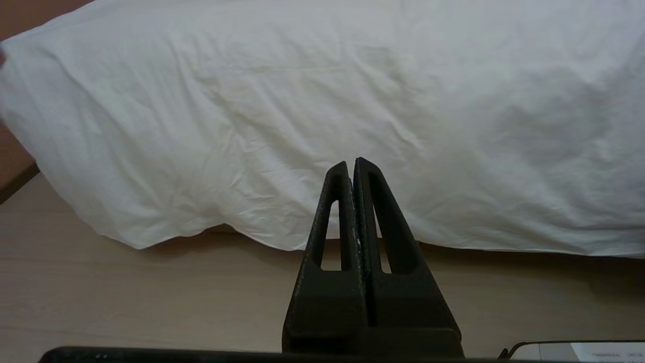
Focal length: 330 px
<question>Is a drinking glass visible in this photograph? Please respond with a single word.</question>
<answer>No</answer>
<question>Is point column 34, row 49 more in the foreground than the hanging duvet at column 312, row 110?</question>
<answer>no</answer>
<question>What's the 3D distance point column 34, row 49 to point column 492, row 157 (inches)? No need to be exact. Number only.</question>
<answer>36</answer>
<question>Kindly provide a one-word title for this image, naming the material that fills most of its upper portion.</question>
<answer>Fabric</answer>
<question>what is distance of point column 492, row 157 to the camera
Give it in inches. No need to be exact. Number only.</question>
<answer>21</answer>
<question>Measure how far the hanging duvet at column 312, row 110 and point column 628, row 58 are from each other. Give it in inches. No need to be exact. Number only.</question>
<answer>18</answer>
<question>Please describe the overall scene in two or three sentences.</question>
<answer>A large piece of white, slightly wrinkled fabric extends across the upper part of the view, above a pale brown surface. A pair of black, tapering gripper fingers with cut-out openings points towards the fabric from the bottom of the frame. Part of a white object with a dark edge is visible in the lower right corner.</answer>
